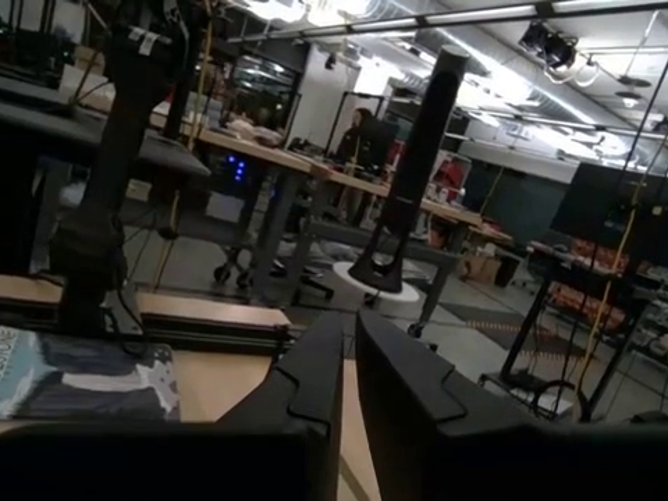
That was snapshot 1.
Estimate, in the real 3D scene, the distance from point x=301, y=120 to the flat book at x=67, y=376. about 5.00 m
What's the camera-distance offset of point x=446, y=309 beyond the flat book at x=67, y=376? about 3.69 m
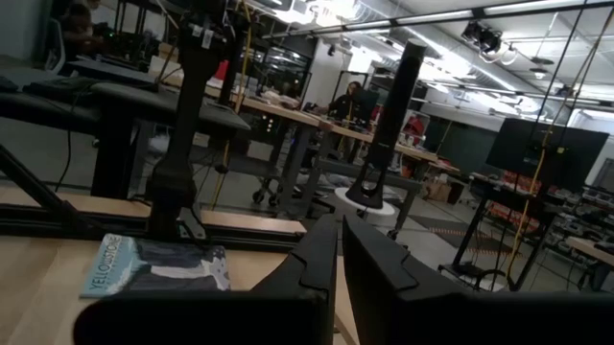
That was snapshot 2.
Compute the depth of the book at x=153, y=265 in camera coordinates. about 0.54 m
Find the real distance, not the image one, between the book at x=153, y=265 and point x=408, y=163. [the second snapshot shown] about 3.10 m
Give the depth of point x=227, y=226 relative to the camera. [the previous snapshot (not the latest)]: about 2.94 m
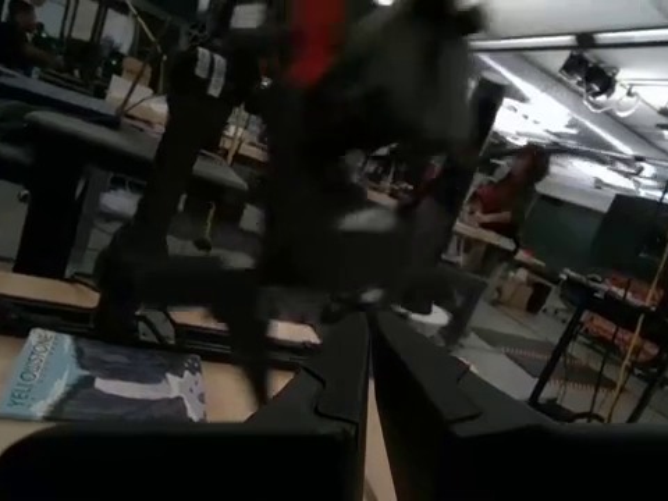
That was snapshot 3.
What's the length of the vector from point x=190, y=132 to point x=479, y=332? about 4.09 m
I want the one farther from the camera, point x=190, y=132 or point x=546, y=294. point x=546, y=294
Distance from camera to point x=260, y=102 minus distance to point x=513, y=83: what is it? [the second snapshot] about -2.53 m
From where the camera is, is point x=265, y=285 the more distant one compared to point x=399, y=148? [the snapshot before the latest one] no
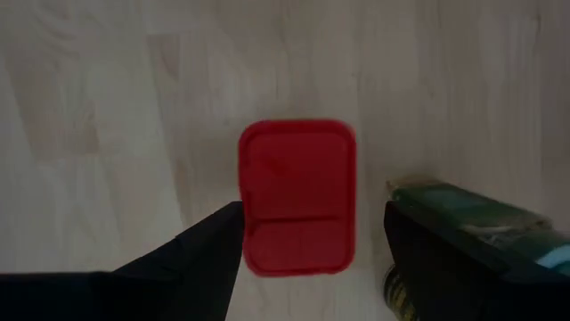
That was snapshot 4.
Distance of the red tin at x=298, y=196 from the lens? about 0.12 m
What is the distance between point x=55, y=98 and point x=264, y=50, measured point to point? about 0.13 m
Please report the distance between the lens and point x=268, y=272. about 0.12 m
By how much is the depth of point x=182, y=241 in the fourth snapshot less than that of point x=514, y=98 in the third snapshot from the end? 4.83 m
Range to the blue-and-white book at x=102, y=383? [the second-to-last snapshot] about 0.53 m
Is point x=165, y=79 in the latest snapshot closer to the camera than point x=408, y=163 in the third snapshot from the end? yes
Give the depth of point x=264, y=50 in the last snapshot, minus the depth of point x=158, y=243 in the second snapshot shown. -0.41 m
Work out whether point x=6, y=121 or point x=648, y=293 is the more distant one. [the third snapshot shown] point x=648, y=293
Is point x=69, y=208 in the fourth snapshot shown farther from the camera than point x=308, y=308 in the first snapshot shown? no
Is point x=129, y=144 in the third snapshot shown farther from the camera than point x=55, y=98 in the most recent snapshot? yes
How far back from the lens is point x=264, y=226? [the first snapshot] about 2.70 m
